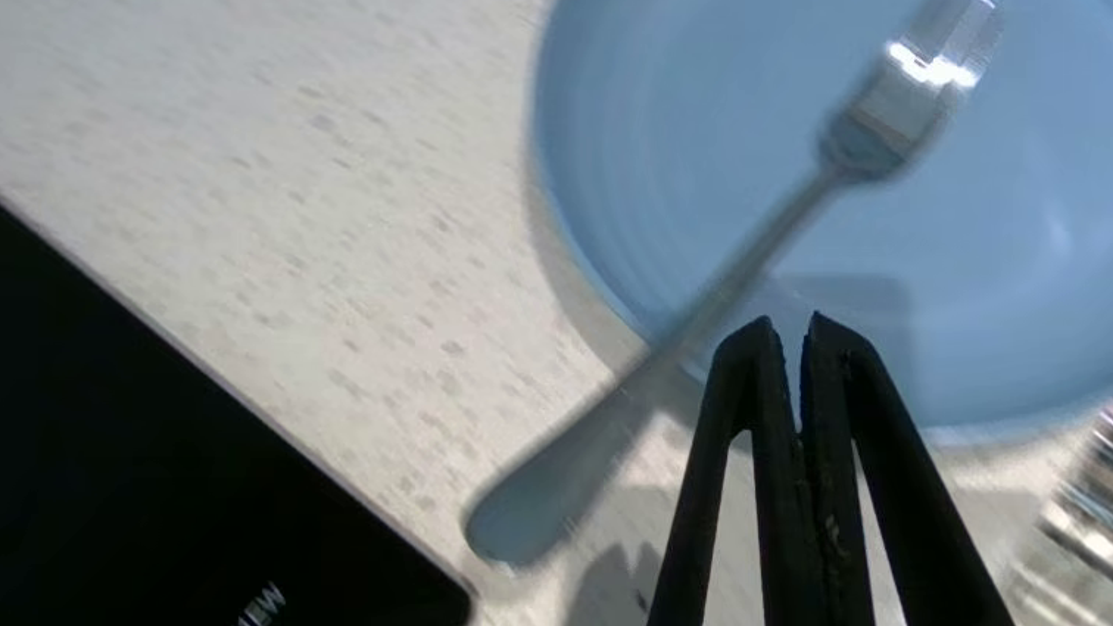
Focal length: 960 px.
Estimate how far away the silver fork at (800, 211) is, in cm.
25.8
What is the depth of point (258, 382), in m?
0.251
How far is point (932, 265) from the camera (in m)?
0.241
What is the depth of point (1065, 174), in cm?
24.6
